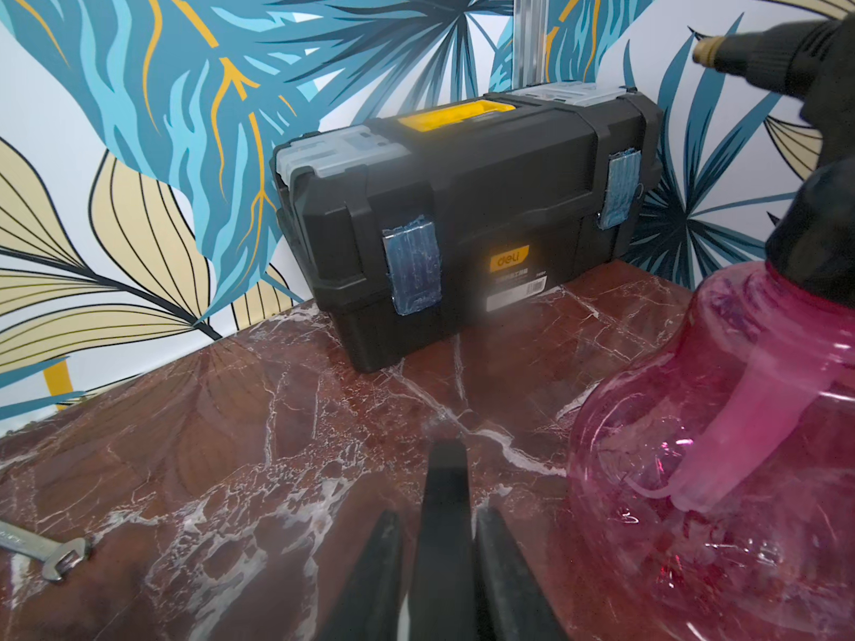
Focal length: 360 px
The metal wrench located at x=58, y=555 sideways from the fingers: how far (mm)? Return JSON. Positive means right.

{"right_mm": -275}

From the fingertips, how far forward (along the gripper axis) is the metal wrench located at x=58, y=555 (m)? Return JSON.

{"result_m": 0.098}

